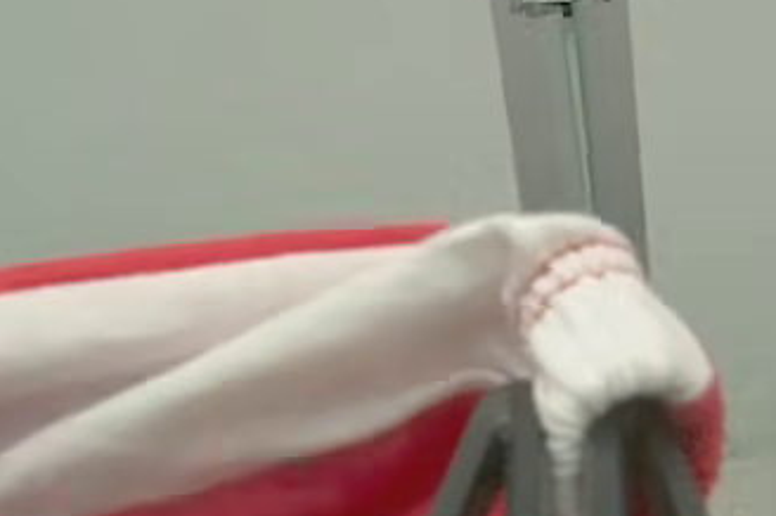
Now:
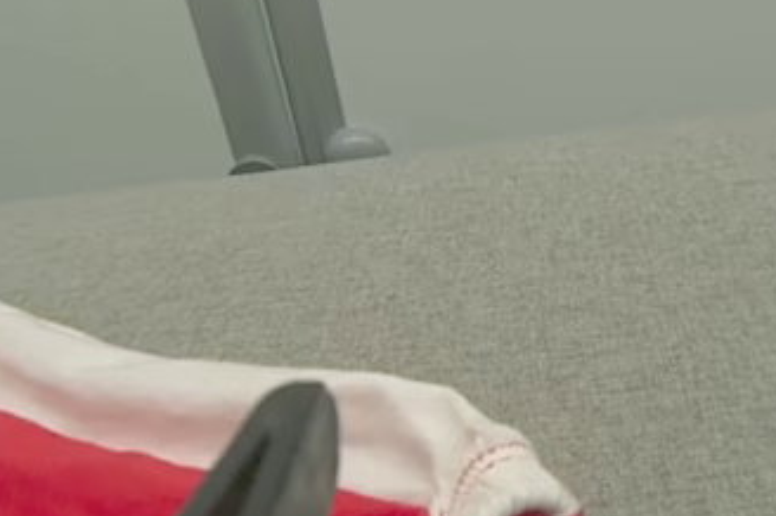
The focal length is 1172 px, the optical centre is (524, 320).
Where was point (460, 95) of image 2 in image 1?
[774, 347]
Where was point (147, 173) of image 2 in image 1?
hidden
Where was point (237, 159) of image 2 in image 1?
hidden
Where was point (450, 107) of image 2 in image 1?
[763, 357]
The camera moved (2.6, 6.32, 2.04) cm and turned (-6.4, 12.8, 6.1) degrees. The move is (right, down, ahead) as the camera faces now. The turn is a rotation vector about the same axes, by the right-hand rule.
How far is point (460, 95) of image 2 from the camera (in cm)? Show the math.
In image 1: (774, 347)
Lens distortion: small
With the camera's turn undone = (774, 347) rotated by (6.4, -12.8, -6.1) degrees = (504, 204)
Shift in y = 204 − 95 = 109 px
Pixels from centre = 204 − 320 = -116 px
Depth = (focal length × move down − pixels from centre × move ahead) / shift = (1172 × 6.32 − (-116) × 2.04) / 109 = (7407.04 − (-236.64)) / 109 = 7643.68 / 109 = 70.1 cm
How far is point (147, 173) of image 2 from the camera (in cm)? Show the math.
In image 1: hidden, so can't triangulate
Depth by eye ≈ 70.2 cm
